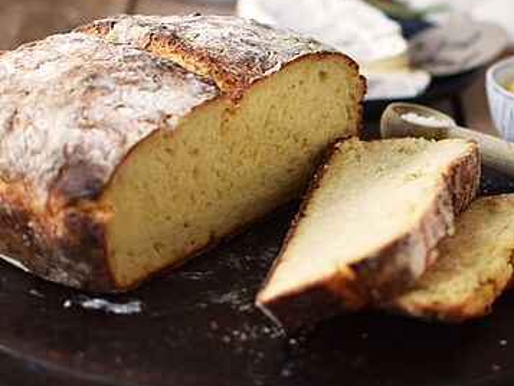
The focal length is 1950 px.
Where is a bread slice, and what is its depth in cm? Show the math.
Location: (369, 225)
Opposite edges: (274, 311), (461, 141)
Size in the image = √((461 − 274)² + (311 − 141)²) = 253 px
Physical size ≈ 11.3 cm
Depth = focal length × physical size ÷ size in the image = 1950 × 11.3 ÷ 253 = 87.1 cm
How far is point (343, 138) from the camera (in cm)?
97.6
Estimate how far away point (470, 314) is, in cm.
84.8
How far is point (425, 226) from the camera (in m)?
0.85
